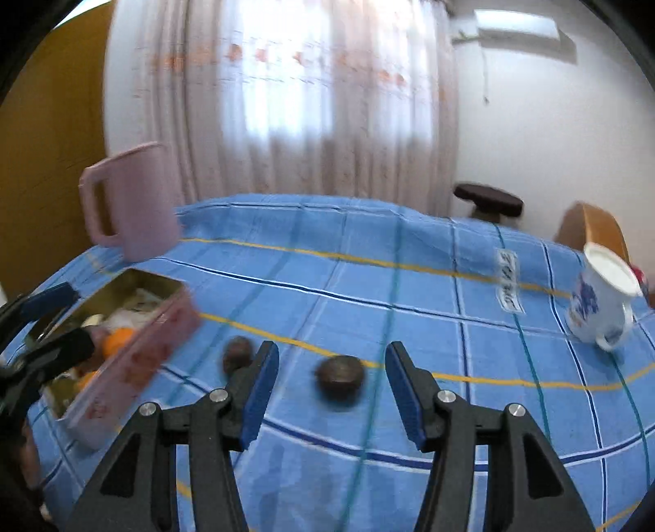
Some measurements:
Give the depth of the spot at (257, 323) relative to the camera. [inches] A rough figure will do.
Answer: 10 in
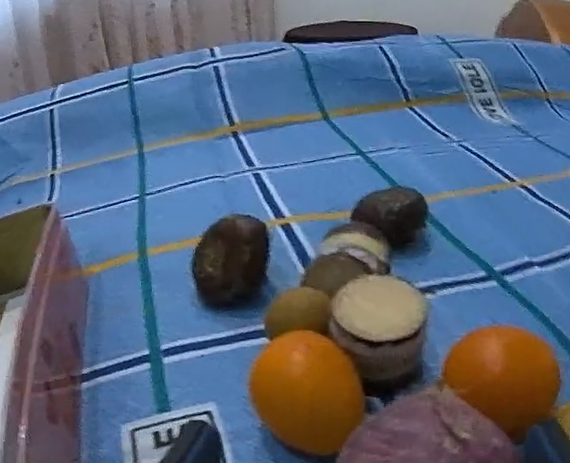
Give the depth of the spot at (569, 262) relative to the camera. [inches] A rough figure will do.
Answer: 8 in
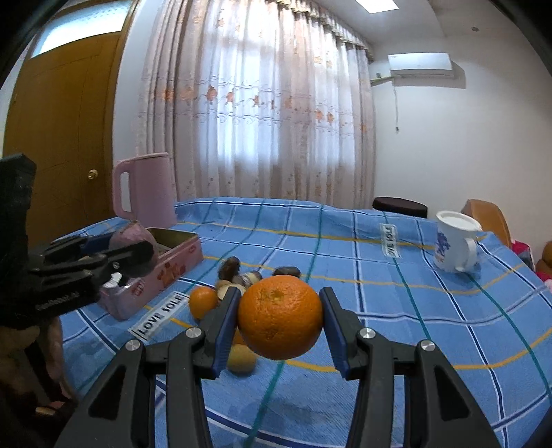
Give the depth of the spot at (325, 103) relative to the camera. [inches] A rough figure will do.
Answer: 63 in
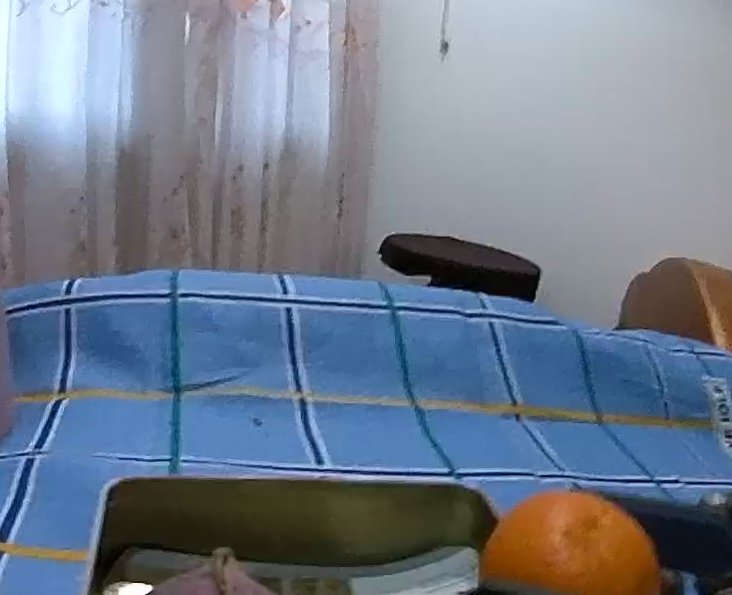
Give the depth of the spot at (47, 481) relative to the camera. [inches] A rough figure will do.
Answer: 10 in
